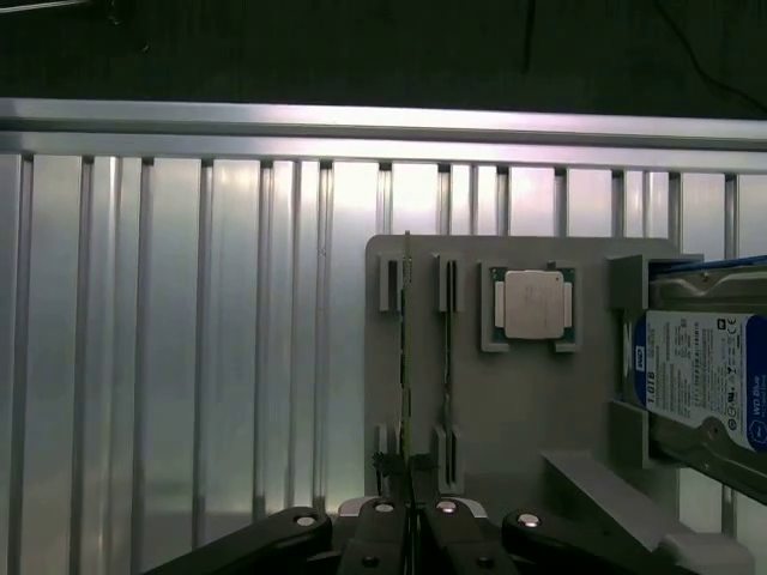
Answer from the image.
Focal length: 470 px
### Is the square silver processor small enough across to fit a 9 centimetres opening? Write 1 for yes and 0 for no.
1

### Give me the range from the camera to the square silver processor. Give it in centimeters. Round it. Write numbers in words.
thirty centimetres

